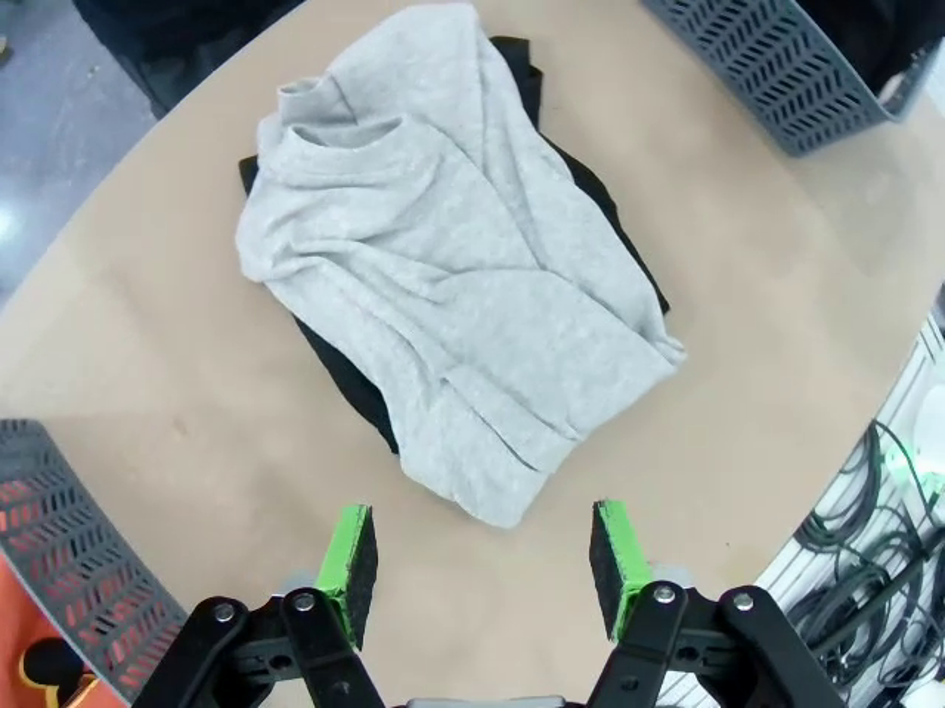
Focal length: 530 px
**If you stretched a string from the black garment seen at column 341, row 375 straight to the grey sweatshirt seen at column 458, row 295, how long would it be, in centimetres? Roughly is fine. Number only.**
9

